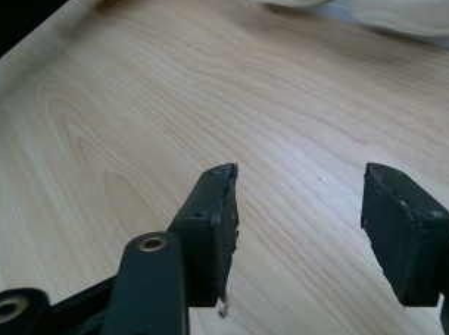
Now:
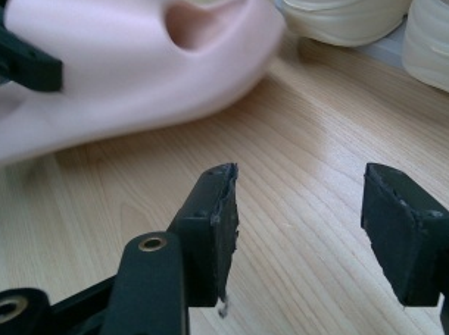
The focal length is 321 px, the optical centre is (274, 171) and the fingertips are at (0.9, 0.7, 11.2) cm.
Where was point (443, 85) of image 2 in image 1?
[386, 22]
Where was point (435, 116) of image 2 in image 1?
[383, 58]
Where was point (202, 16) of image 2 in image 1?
out of view
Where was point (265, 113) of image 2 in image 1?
[233, 76]
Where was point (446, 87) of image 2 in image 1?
[388, 23]
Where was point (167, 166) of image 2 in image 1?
[146, 134]
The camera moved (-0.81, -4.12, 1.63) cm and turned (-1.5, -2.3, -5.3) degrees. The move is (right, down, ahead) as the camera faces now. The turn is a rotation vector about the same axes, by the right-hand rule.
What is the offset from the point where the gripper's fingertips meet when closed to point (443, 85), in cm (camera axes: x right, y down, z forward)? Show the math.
Match in image 1: (386, 22)
Lens distortion: small
Corrected for the turn = (386, 22) rotated by (1.5, 2.3, 5.3) degrees = (416, 21)
Shift in y = 21 - 85 = -64 px
Pixels from centre = 21 - 171 = -150 px
Depth = (focal length * move down - pixels from centre * move ahead) / shift = (321 * (-4.12) - (-150) * 1.63) / (-64) = (-1322.52 - (-244.5)) / (-64) = -1078.02 / (-64) = 16.8 cm
Right of the camera = (x - centre x) * depth / focal length = (443 - 274) * 16.8 / 321 = 8.8 cm
Down from the camera = (y - centre y) * depth / focal length = (85 - 171) * 16.8 / 321 = -4.5 cm
From the fingertips = (right, down, depth) - fingertips = (8.8, -4.5, 16.8) - (0.9, 0.7, 11.2) = (7.9, -5.2, 5.6) cm
Would the fingertips close on that exact spot? no
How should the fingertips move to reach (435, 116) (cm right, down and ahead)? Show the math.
Match in image 1: (383, 58)
Lens distortion: small
Corrected for the turn = (383, 58) rotated by (1.5, 2.3, 5.3) degrees = (409, 58)
Shift in y = 58 - 116 = -58 px
Pixels from centre = 58 - 171 = -113 px
Depth = (focal length * move down - pixels from centre * move ahead) / shift = (321 * (-4.12) - (-113) * 1.63) / (-58) = (-1322.52 - (-184.19)) / (-58) = -1138.33 / (-58) = 19.6 cm
Right of the camera = (x - centre x) * depth / focal length = (435 - 274) * 19.6 / 321 = 9.8 cm
Down from the camera = (y - centre y) * depth / focal length = (116 - 171) * 19.6 / 321 = -3.4 cm
From the fingertips = (right, down, depth) - fingertips = (9.8, -3.4, 19.6) - (0.9, 0.7, 11.2) = (8.9, -4.1, 8.4) cm
Would the fingertips close on that exact spot? no
